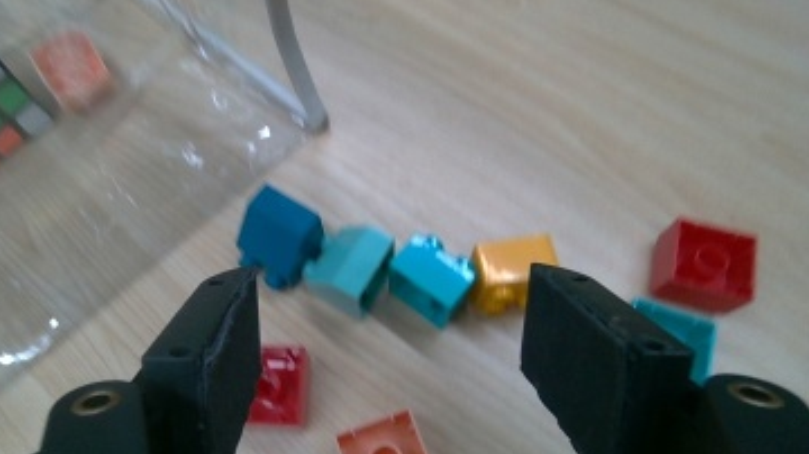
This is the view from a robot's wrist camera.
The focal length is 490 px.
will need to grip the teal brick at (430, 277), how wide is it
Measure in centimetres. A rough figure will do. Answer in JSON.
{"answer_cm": 3}
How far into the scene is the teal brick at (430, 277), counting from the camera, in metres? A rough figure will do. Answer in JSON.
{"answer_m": 0.20}
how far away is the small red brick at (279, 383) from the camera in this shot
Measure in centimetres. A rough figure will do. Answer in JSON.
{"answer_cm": 20}
